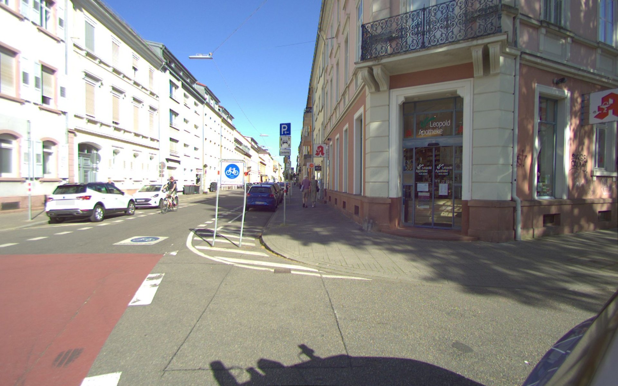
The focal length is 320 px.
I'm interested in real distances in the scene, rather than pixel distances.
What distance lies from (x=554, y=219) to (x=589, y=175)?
1.74m

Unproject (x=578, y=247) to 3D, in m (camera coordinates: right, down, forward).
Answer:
(5.81, 1.20, 6.79)

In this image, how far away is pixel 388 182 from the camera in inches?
339

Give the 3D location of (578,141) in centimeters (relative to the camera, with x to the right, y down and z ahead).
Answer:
(734, -125, 859)

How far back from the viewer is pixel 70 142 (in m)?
17.9

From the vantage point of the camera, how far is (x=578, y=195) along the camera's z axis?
8703mm

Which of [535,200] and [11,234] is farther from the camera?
[11,234]

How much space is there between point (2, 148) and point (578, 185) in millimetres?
21478

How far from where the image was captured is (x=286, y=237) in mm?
8364

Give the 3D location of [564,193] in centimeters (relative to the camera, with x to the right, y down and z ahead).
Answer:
(694, 11, 854)

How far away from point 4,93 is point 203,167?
29.6m

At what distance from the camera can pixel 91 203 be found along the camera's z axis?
40.0 ft

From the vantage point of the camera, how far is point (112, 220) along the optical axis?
502 inches

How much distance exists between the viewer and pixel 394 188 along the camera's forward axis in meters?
8.55

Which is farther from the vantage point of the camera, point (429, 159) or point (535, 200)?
point (429, 159)

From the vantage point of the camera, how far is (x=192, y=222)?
40.3 ft

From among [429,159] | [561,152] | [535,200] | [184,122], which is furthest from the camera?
[184,122]

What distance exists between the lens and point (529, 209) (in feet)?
25.4

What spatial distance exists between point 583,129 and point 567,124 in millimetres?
721

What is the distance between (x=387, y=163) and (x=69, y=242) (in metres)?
8.44

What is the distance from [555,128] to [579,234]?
9.14 ft

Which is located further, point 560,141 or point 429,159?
point 429,159

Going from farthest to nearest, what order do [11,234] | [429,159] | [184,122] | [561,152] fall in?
[184,122] > [429,159] > [11,234] > [561,152]
